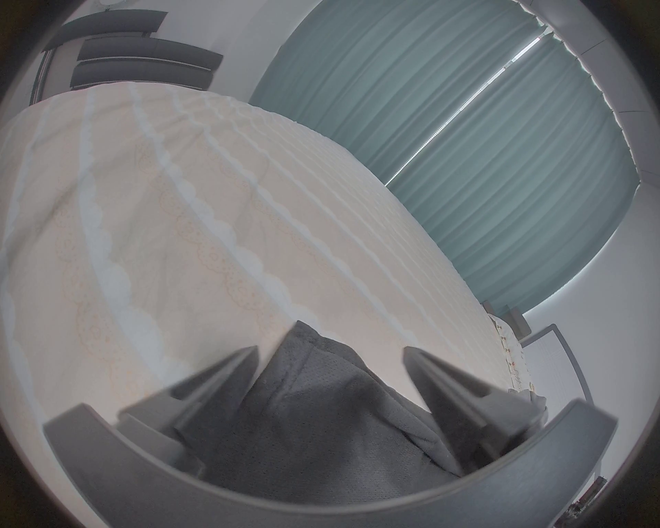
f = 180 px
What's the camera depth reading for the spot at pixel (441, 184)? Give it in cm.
roughly 107 cm
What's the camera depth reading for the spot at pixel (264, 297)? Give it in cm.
roughly 11 cm
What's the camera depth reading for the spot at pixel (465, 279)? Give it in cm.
roughly 127 cm
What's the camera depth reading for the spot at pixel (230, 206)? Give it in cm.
roughly 14 cm
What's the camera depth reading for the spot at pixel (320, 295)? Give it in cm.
roughly 14 cm
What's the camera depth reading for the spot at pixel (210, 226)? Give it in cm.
roughly 11 cm
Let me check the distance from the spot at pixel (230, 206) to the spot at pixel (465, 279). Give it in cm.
roughly 168 cm
